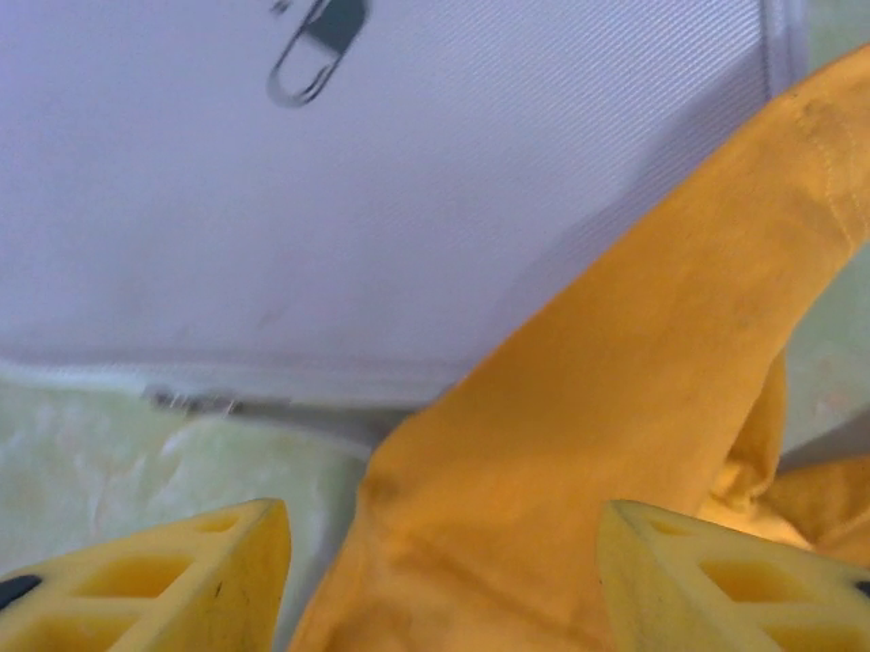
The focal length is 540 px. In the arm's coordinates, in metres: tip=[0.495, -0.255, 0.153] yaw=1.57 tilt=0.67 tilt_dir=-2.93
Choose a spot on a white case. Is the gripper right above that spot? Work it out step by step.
White case: pixel (321, 220)
Spot straight below the gripper: (472, 462)
Offset right in the picture: about -0.041 m
Offset up in the picture: about 0.066 m
Picture right, in the arm's axes = (cos(yaw), sin(yaw)) = (cos(1.57), sin(1.57)) = (0.001, 1.000)
Picture up, in the arm's axes = (-sin(yaw), cos(yaw)) = (-1.000, 0.001)
Move = offset right * picture right + offset up * picture up = -0.041 * (0.001, 1.000) + 0.066 * (-1.000, 0.001) = (-0.066, -0.041) m
Goal = tip + move = (0.495, -0.255) + (-0.066, -0.041) = (0.429, -0.296) m
Distance to move = sqrt((-0.066)^2 + (-0.041)^2) = 0.078 m
Lined up (within 0.02 m)? 0.078 >= 0.02, so no
